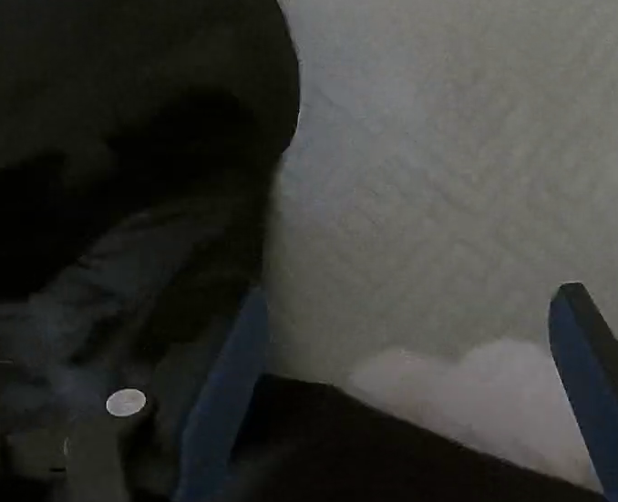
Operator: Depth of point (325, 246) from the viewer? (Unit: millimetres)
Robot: about 182 millimetres
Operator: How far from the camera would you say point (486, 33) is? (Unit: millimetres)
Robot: about 170 millimetres
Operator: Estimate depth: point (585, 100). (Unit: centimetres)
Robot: about 15.1 centimetres
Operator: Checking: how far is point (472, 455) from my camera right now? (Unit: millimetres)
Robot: about 147 millimetres
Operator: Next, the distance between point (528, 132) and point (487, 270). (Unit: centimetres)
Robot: about 4.4 centimetres
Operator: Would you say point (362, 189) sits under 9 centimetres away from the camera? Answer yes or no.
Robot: no
